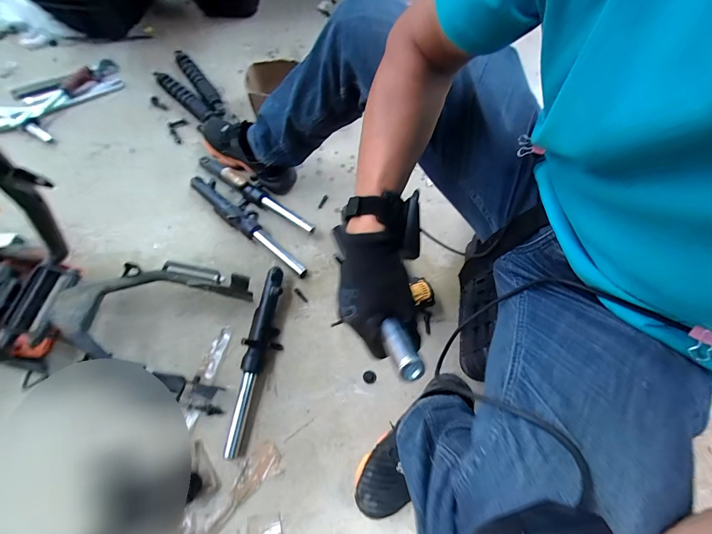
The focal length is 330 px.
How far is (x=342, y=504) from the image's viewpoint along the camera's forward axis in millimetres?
557

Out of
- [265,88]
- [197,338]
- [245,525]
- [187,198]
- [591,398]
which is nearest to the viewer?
[591,398]

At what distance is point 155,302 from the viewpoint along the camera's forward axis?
0.702m

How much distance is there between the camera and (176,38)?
118.5 cm

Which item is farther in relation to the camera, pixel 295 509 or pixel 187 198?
pixel 187 198

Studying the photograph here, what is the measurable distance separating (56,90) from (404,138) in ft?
3.859

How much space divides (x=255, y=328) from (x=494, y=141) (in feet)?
1.716

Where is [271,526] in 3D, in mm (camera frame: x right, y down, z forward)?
(-142, 434, 545)

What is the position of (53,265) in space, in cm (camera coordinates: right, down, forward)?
(-54.9, -0.3, 59.4)

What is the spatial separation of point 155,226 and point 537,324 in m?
0.825

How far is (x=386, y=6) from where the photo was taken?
0.454 meters

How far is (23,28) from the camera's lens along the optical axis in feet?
3.553

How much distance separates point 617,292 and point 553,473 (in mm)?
192

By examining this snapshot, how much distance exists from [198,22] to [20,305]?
109.3 centimetres

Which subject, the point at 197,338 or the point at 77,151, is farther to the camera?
the point at 77,151

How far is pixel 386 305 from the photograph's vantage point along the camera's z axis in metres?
0.326

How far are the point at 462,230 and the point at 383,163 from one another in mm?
482

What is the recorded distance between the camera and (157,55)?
3.390ft

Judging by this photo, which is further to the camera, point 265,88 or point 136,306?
point 265,88

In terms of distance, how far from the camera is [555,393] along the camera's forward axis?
258 mm

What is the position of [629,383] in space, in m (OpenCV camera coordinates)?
(0.213, 0.091, 0.254)

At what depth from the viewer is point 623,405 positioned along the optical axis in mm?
237

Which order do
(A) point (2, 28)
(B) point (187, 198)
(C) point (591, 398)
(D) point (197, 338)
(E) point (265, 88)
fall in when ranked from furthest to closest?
(A) point (2, 28)
(E) point (265, 88)
(B) point (187, 198)
(D) point (197, 338)
(C) point (591, 398)
